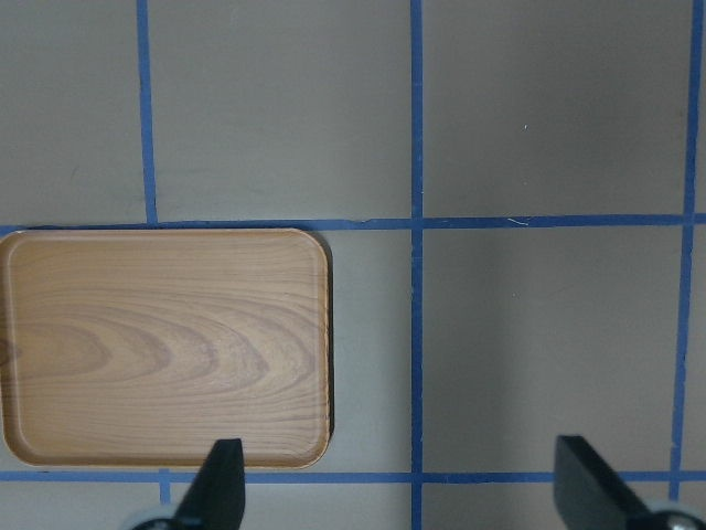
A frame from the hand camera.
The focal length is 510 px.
Operator: By how much should the gripper move forward to bring its tips level with the tray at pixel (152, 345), in centimetres? No need to be exact.
Robot: 32
Operator: How far apart sideways are the gripper tips and the tray, and in what direction, in centimetres? No need to be exact. Count right as positive.
Robot: -21
